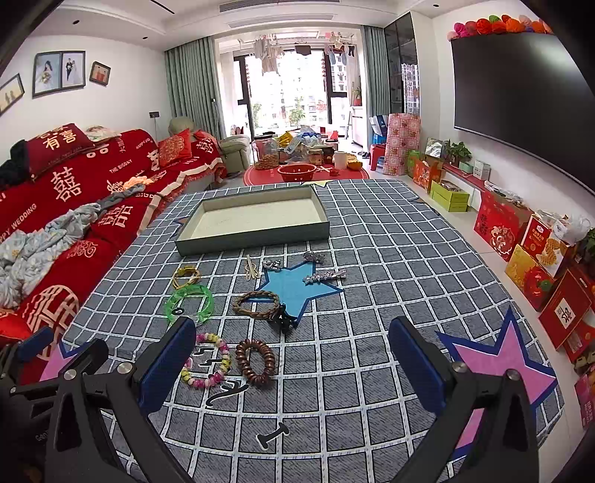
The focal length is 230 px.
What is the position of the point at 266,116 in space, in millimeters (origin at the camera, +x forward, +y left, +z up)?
(4179, 529, 2908)

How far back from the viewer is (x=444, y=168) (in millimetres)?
1845

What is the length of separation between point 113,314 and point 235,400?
10.53 inches

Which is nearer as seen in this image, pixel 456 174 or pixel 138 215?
pixel 138 215

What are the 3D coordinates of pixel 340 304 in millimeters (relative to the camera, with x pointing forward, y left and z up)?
(287, -64, -65)

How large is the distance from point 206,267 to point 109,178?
170.7 cm

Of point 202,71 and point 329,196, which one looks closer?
point 329,196

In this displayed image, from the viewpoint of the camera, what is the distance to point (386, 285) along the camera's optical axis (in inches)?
11.96

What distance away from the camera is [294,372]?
8.38 inches

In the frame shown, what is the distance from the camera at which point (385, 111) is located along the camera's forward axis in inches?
110.29

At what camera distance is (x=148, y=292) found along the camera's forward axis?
13.01 inches

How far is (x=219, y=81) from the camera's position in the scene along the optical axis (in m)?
2.625

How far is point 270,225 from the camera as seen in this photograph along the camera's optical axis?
46.8cm

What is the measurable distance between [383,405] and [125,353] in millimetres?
319

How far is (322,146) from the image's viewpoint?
1397mm

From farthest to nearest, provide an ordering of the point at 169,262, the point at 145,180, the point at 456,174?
1. the point at 456,174
2. the point at 145,180
3. the point at 169,262

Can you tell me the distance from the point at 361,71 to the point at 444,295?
3.918 metres

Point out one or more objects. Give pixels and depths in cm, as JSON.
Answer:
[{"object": "shallow grey-green cardboard tray", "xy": [256, 238], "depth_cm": 39.9}]
